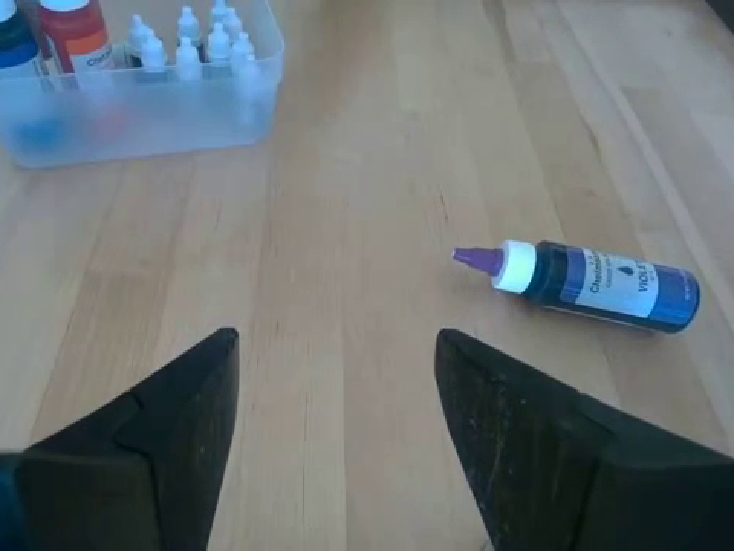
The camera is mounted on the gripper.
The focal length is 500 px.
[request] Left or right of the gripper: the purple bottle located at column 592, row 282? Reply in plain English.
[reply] Relative to the gripper, the purple bottle located at column 592, row 282 is on the right.
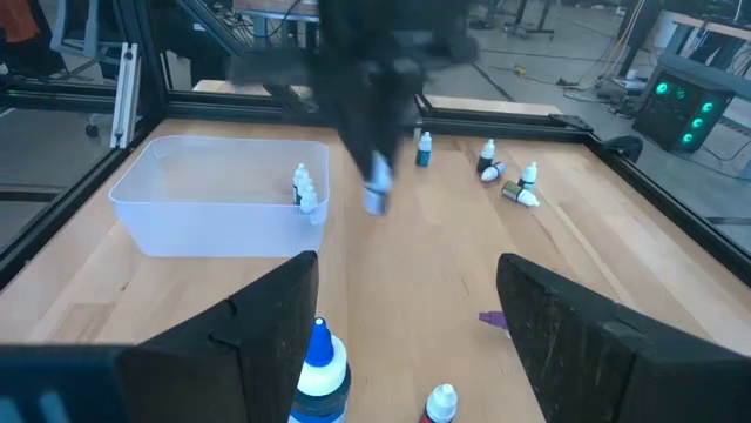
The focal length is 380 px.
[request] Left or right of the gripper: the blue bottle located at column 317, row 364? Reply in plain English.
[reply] Relative to the gripper, the blue bottle located at column 317, row 364 is on the left.
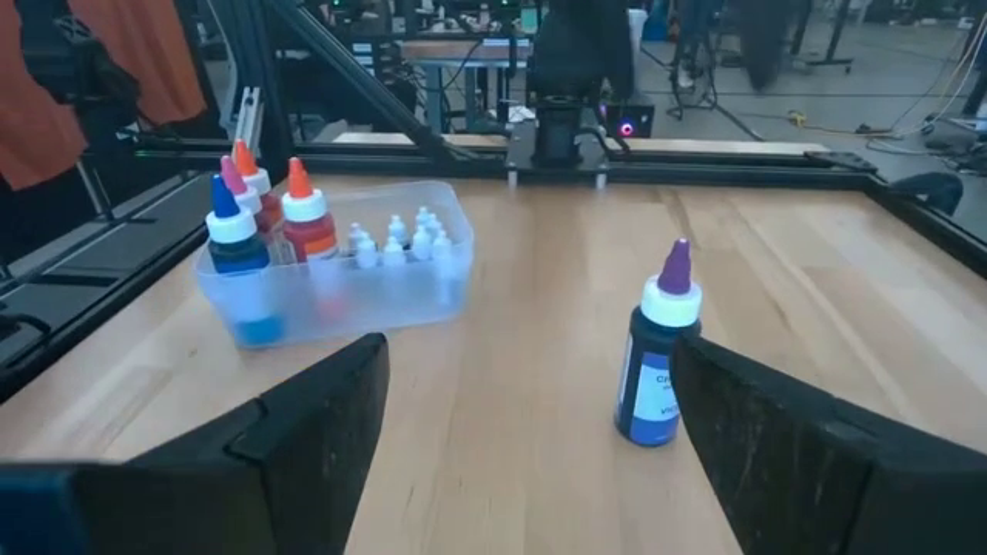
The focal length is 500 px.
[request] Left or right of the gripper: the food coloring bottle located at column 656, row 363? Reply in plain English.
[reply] Relative to the gripper, the food coloring bottle located at column 656, row 363 is on the right.
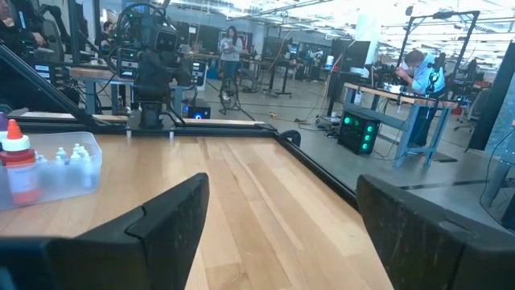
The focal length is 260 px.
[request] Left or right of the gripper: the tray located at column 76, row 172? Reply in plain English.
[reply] Relative to the gripper, the tray located at column 76, row 172 is on the left.
